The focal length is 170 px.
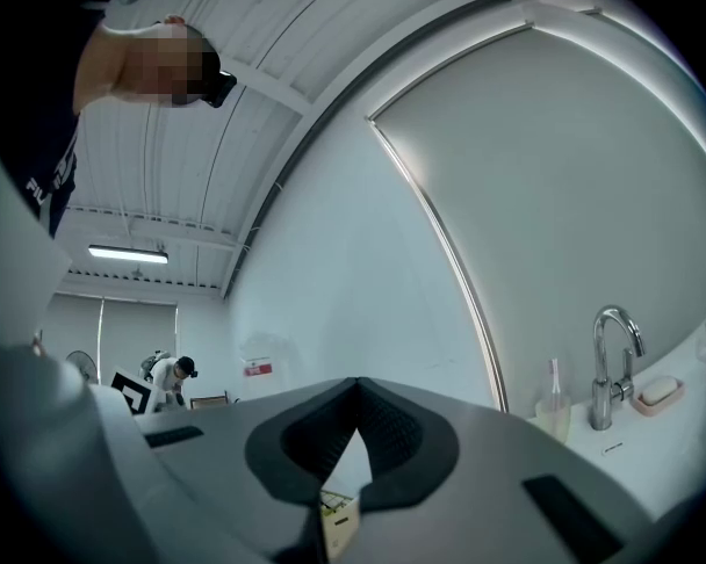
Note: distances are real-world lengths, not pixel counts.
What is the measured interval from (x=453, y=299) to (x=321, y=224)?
804 mm

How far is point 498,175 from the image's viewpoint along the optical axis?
0.497 m

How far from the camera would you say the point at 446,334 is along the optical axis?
429 mm

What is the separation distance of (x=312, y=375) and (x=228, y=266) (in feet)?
9.157

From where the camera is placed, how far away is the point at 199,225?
1.922 m

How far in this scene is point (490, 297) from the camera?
0.488m

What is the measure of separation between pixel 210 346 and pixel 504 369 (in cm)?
450.7

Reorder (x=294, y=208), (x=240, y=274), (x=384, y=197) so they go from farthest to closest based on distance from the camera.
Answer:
(x=240, y=274), (x=294, y=208), (x=384, y=197)

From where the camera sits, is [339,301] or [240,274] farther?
[240,274]

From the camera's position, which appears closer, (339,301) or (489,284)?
(489,284)

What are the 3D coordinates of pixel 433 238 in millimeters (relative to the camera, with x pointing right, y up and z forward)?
(246, 135, 501)

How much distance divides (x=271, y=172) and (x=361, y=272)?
5.016 feet

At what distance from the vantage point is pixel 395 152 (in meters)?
0.879

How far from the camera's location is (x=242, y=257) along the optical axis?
2.633m

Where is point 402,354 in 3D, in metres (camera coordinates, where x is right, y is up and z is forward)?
(0.155, -0.228, 0.511)

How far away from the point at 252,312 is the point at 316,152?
1738mm

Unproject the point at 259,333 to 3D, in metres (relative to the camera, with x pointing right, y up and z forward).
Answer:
(-0.629, -0.341, 1.070)

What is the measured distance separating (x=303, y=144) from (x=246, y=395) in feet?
6.974

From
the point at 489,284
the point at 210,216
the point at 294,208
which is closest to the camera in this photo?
the point at 489,284

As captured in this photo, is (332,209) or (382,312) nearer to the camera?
(382,312)

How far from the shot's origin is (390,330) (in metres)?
0.555

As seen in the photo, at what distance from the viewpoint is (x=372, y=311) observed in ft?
2.043

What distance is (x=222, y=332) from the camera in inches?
129.36
